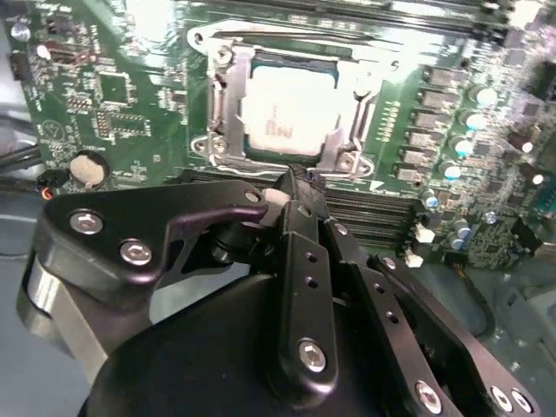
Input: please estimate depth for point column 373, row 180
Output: It's roughly 198 mm from the lens.
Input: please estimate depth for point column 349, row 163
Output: It's roughly 188 mm from the lens.
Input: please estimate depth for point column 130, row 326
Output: It's roughly 66 mm from the lens.
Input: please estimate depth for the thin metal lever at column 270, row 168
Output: It's roughly 195 mm from the lens.
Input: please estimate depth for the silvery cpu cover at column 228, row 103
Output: It's roughly 172 mm from the lens.
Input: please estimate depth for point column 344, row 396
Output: It's roughly 66 mm from the lens.
